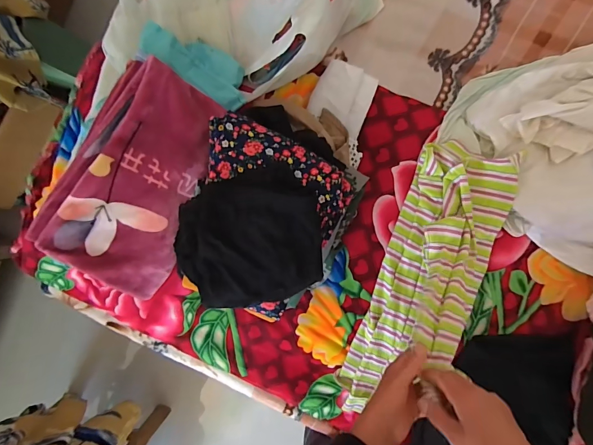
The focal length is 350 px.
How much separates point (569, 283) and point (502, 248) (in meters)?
0.13

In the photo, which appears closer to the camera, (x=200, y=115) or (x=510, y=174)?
(x=200, y=115)

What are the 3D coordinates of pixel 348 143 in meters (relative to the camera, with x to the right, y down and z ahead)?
(0.093, -0.144, 0.619)

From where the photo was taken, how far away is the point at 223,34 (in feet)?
1.89

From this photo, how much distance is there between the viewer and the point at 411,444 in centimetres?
66.2

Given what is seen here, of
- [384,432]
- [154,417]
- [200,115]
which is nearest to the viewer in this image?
[384,432]

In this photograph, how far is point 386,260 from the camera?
61.3 centimetres

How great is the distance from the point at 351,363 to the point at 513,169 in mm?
439

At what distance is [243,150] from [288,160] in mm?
65

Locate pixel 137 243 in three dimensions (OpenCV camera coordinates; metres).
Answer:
(-0.252, 0.031, 0.551)

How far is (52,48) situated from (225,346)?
3.222ft

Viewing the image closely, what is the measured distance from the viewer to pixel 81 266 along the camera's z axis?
0.53 m

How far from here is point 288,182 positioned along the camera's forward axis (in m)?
0.47

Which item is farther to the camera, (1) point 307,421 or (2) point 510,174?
(1) point 307,421

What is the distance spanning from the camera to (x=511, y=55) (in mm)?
658

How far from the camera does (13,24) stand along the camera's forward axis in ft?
2.84

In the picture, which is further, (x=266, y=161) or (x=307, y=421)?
(x=307, y=421)

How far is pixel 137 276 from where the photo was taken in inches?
22.16

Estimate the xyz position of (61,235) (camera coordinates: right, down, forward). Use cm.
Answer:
(-35.3, 1.8, 52.1)

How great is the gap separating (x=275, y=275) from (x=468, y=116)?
0.47m

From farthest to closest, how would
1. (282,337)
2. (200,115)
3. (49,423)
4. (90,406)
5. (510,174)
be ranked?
(90,406) → (49,423) → (282,337) → (510,174) → (200,115)

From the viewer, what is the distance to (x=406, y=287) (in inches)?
23.98

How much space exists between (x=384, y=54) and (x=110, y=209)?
1.926 ft
